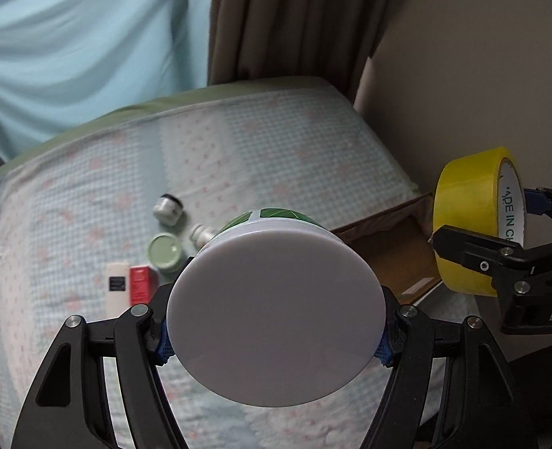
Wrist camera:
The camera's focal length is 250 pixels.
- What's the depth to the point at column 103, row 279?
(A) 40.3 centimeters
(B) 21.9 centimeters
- (A) 40.3 centimeters
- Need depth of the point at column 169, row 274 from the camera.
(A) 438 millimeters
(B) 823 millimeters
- (A) 438 millimeters
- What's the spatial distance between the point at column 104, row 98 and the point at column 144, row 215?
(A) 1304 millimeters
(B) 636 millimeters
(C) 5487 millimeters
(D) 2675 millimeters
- (B) 636 millimeters
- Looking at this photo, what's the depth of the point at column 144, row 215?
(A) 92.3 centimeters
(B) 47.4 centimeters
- (B) 47.4 centimeters
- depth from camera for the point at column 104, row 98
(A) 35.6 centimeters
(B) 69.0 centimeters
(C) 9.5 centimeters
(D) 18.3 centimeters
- (B) 69.0 centimeters
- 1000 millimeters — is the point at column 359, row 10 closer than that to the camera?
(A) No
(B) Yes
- (B) Yes
